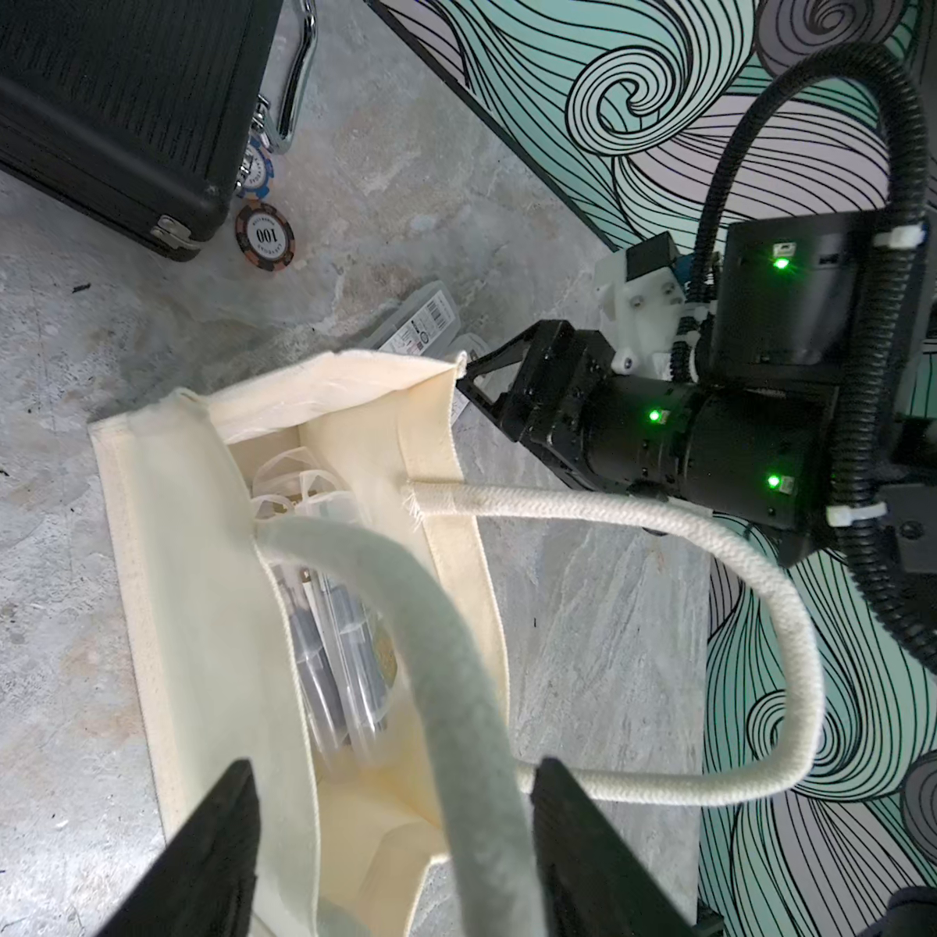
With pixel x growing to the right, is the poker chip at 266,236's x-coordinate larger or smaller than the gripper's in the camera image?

smaller

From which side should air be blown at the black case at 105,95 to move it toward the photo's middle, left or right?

left

